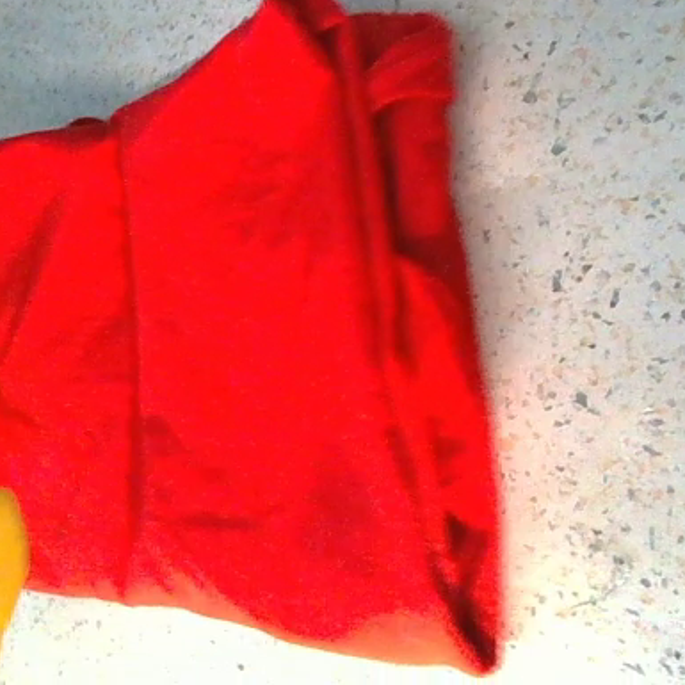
In the gripper's forward direction, the gap from the tips to the red t-shirt at (228, 365) measures 128 mm.
Horizontally, the red t-shirt at (228, 365) is offset from the gripper to the left.
